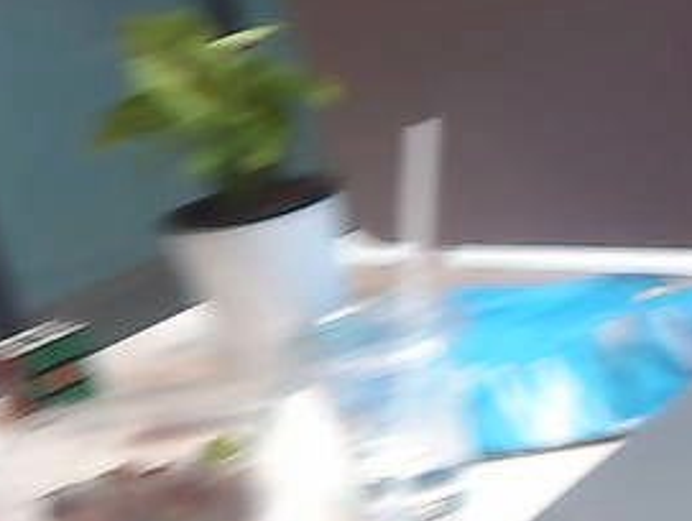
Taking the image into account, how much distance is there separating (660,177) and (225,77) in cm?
33.1

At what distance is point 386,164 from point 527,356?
38.8 cm

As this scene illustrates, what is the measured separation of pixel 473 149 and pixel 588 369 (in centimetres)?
34.1

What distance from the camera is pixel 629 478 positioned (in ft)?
1.807

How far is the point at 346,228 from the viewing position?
1135mm

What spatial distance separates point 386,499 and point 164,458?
8.85 inches

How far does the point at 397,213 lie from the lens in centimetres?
107.8

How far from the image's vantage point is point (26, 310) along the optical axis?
146.00 inches

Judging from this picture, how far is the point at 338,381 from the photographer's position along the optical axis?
22.38 inches

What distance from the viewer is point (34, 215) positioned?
12.221ft

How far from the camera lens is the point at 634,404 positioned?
0.654m

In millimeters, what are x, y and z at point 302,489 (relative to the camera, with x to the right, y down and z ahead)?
(-25, 134, 677)

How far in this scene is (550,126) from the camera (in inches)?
36.22

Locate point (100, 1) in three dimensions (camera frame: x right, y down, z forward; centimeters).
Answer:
(-79.0, -83.9, 389.9)

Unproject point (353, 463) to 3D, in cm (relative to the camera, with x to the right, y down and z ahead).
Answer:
(0.4, 10.4, 58.8)

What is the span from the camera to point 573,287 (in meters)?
0.810

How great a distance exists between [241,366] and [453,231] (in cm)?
25.7
